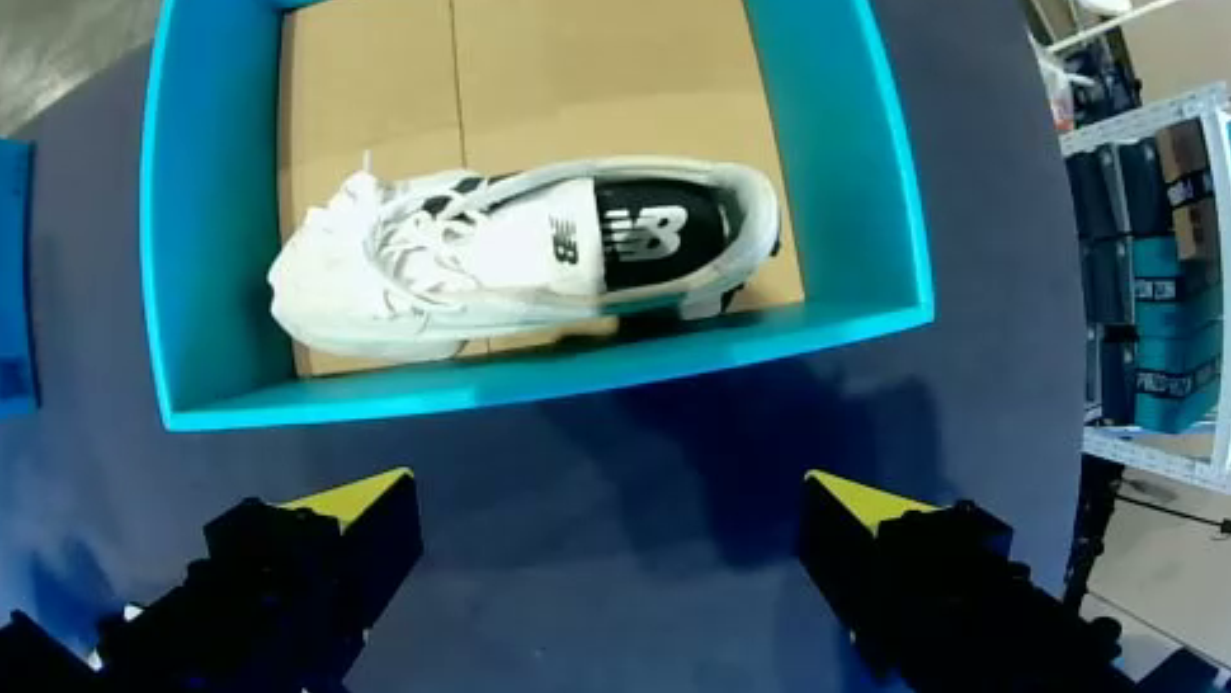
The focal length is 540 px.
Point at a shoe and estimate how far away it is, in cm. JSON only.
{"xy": [526, 247], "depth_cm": 24.0}
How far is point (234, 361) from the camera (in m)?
0.256
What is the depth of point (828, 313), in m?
0.246
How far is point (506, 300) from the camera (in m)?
0.236
